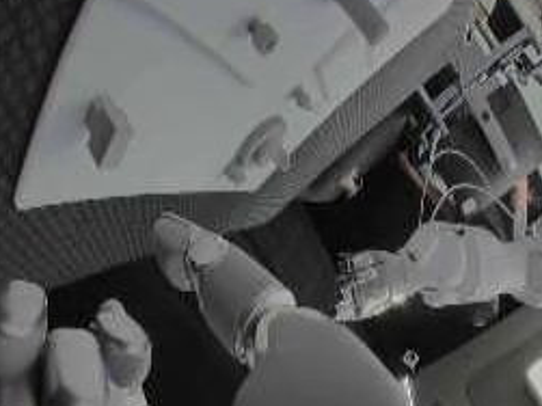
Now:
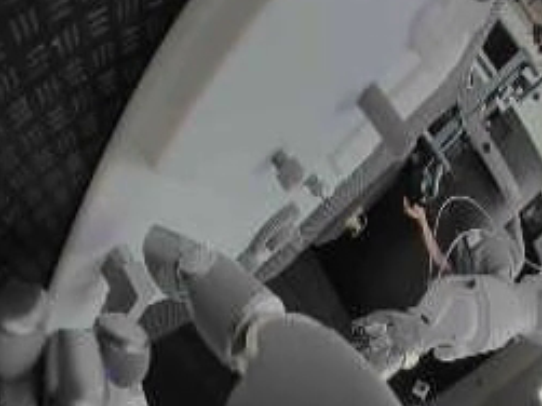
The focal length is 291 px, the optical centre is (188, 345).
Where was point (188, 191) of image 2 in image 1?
[169, 51]
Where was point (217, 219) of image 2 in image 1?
[199, 101]
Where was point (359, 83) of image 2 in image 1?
out of view
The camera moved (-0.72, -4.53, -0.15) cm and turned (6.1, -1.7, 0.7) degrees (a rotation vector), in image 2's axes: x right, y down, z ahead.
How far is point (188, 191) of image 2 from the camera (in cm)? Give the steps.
Same point in image 1: (169, 51)
Lens distortion: too large to triangulate
Depth by eye ≈ 13.0 cm
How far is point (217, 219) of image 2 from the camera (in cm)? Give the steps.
Same point in image 1: (199, 101)
Lens distortion: too large to triangulate
Depth by eye ≈ 18.0 cm
